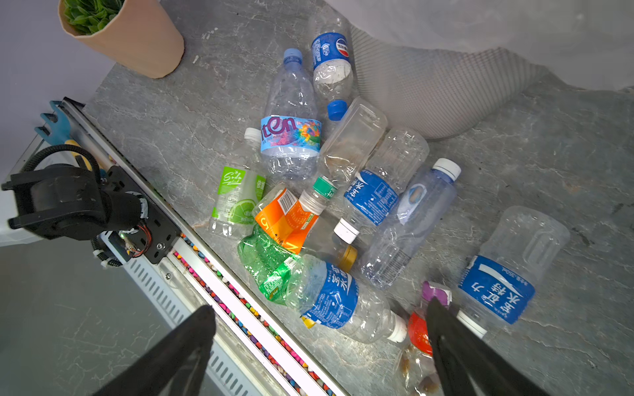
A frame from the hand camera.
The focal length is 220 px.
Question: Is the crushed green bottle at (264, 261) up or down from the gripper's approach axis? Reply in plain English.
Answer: To aim directly at the crushed green bottle at (264, 261), the end effector must shift, in its own frame, down.

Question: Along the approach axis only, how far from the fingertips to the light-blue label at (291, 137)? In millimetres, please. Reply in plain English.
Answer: Approximately 266 millimetres.

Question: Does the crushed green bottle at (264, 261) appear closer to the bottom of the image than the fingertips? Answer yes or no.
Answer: No.

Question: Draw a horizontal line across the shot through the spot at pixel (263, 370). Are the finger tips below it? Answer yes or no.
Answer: No.

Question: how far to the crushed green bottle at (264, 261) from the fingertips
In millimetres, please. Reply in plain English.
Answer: The crushed green bottle at (264, 261) is 256 millimetres away.

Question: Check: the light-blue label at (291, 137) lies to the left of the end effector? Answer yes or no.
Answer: yes

